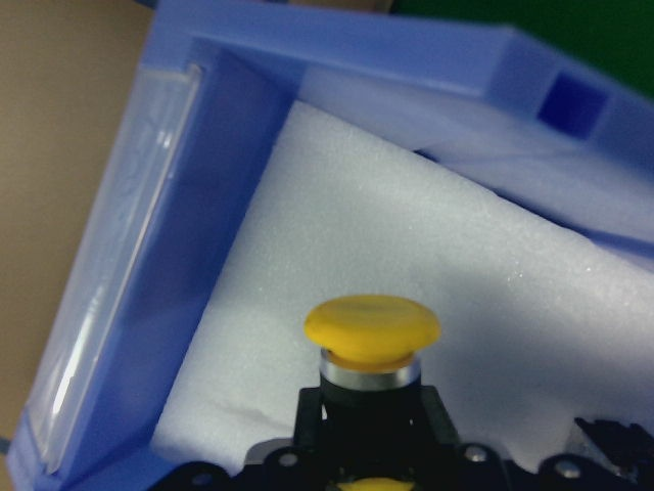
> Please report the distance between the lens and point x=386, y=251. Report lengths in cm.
21.8 cm
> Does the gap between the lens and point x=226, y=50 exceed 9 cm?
Yes
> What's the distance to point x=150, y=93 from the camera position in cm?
17.8 cm
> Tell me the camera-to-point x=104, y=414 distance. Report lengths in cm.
19.9 cm
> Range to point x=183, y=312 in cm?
21.6 cm
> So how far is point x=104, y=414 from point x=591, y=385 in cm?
22.0 cm
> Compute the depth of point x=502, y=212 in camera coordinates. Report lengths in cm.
21.3 cm
